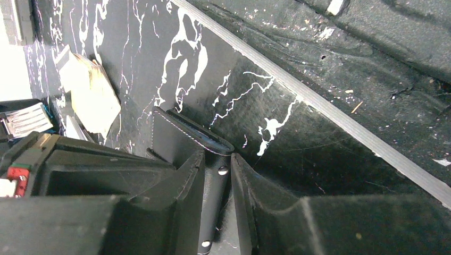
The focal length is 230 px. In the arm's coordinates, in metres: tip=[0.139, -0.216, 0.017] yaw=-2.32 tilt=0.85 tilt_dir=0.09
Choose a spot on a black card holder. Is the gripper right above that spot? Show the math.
Black card holder: pixel (181, 137)
Going straight down, the gripper lands at: (217, 156)
Offset right in the image ≈ -0.031 m
Offset up in the image ≈ 0.007 m
Image right, in the arm's axes = (cos(yaw), sin(yaw)) = (cos(-2.32), sin(-2.32)) = (-0.681, -0.732)
Image up, in the arm's axes = (-sin(yaw), cos(yaw)) = (0.732, -0.681)
Move = offset right × image right + offset up × image up = -0.031 × (-0.681, -0.732) + 0.007 × (0.732, -0.681) = (0.026, 0.018) m
New position = tip + move = (0.139, -0.216) + (0.026, 0.018) = (0.165, -0.198) m
Length of the move = √(0.026² + 0.018²) = 0.032 m
Lined up (within 0.02 m)? 0.032 ≥ 0.02, so no
